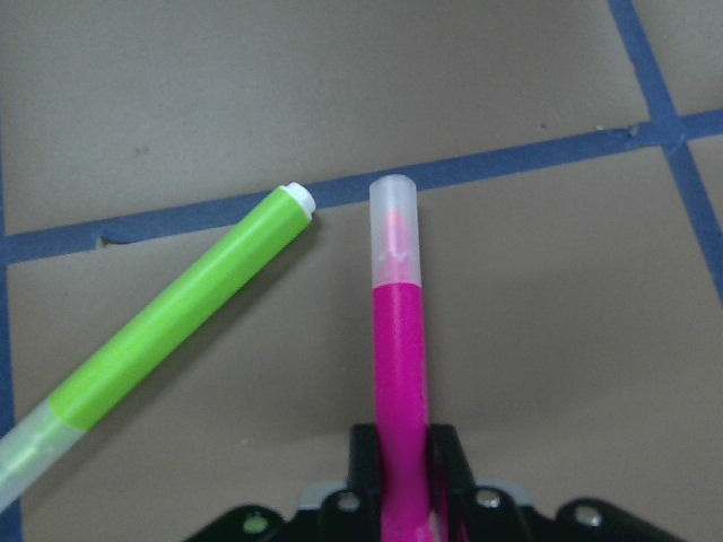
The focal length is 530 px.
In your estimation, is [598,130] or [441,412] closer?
[441,412]

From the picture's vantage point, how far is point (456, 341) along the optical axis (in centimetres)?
17.1

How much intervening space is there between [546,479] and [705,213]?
4.27 inches

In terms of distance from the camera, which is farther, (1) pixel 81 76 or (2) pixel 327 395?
(1) pixel 81 76

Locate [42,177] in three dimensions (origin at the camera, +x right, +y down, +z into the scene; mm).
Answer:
(-111, -32, 181)

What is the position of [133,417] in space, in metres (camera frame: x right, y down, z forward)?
(-0.071, 0.045, 0.162)

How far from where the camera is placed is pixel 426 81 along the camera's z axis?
19.4 cm

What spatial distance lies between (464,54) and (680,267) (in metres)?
0.11

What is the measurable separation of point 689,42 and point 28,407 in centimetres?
26.7

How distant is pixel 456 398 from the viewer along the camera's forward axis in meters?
0.17

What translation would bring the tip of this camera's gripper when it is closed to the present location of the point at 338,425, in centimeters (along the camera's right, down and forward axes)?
(-2.0, -1.0, 0.3)

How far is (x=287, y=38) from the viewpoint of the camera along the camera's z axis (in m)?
0.20

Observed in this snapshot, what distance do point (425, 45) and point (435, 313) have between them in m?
0.10

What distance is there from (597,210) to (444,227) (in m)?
0.05

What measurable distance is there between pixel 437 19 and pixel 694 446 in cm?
17.4

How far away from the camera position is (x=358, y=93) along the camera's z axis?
192mm

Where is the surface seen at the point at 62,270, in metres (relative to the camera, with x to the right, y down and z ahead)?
(-0.099, 0.000, 0.173)

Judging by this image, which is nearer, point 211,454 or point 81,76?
point 211,454

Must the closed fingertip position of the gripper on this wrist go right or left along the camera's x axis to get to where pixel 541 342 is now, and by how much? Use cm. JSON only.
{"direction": "right", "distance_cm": 4.6}

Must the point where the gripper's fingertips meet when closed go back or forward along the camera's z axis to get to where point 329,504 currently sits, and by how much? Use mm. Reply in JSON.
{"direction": "back", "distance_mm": 47}

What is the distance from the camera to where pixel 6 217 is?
0.580 ft

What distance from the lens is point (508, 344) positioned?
0.17 m

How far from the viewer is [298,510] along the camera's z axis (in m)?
0.12

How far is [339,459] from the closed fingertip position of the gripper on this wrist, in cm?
1.9

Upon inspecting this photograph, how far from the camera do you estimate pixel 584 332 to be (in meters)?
0.17
